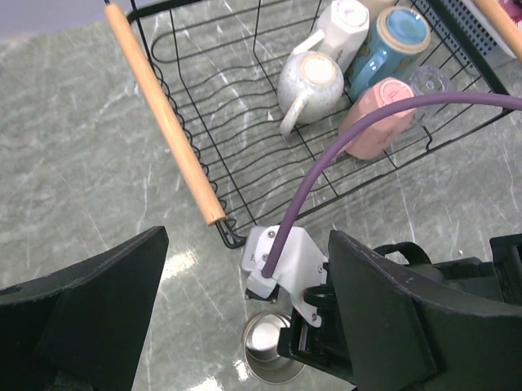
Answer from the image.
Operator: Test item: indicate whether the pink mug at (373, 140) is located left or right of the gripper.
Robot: right
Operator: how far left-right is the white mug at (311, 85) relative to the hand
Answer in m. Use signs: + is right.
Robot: 0.072
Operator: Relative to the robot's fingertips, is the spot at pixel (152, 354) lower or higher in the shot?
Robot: lower
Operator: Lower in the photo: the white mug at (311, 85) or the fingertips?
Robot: the fingertips
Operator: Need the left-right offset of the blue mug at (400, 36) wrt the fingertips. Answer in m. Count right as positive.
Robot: 0.198
